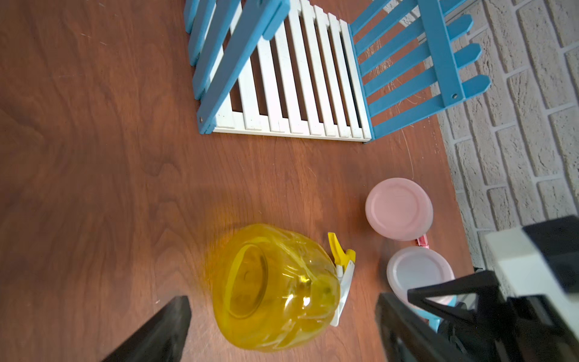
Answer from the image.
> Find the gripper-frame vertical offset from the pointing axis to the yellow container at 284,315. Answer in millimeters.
Down: 52 mm.
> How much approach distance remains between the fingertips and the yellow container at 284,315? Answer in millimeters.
27 mm.
